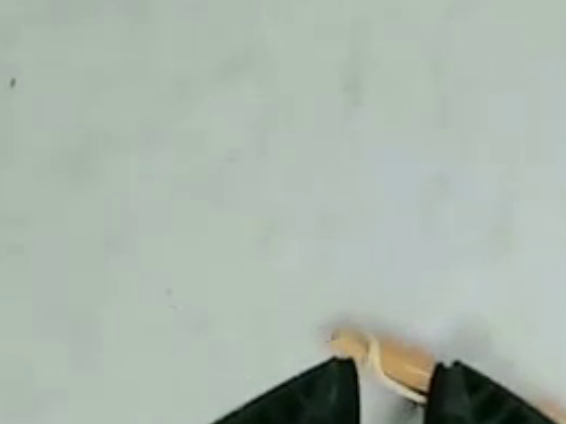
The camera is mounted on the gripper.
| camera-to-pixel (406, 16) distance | 29.5 centimetres |
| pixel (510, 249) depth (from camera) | 31.7 centimetres |
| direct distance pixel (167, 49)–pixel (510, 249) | 12.6 centimetres |
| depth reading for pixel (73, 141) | 27.4 centimetres |
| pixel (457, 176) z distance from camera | 30.8 centimetres |
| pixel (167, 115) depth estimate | 28.0 centimetres |
